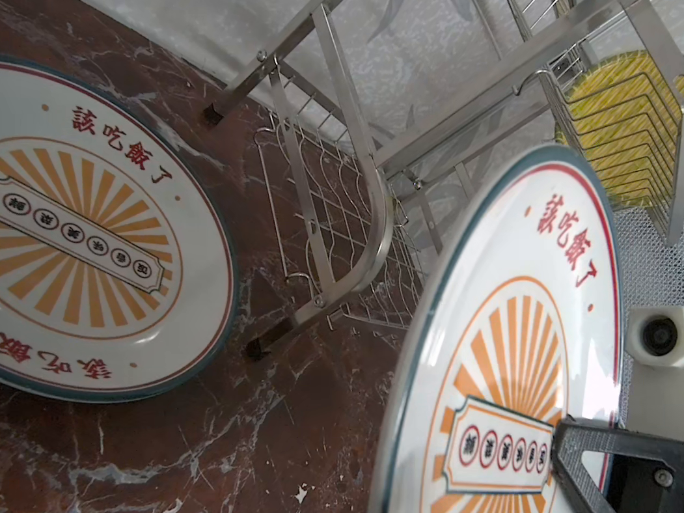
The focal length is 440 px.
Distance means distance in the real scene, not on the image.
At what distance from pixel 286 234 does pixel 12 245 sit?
25.0 centimetres

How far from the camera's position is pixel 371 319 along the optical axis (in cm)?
52.7

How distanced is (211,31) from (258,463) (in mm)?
413

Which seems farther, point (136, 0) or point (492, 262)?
point (136, 0)

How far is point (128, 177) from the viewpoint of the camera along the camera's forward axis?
335 millimetres

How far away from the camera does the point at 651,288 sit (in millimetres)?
575

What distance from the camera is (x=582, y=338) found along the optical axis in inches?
7.16

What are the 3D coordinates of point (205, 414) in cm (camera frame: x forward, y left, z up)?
(29.8, 8.9, -10.0)

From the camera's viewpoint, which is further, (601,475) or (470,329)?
(601,475)

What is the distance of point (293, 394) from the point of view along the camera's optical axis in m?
0.371

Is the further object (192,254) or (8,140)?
(192,254)

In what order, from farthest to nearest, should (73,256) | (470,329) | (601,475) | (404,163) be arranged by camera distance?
1. (404,163)
2. (73,256)
3. (601,475)
4. (470,329)

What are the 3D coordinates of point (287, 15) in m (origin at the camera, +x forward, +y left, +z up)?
(0.518, 0.055, 0.246)

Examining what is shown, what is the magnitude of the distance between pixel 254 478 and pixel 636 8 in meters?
0.357

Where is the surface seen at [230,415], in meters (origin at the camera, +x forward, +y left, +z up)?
(0.314, 0.077, -0.106)

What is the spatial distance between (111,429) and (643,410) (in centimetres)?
29.5

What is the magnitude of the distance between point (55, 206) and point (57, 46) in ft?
0.443

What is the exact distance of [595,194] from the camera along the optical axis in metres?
0.165

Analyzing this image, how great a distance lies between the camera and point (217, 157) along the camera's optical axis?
0.440 metres

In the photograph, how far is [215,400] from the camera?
12.20 inches

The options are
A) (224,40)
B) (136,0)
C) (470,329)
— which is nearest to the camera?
(470,329)

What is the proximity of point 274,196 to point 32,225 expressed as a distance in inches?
9.76

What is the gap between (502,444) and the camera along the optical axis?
132mm
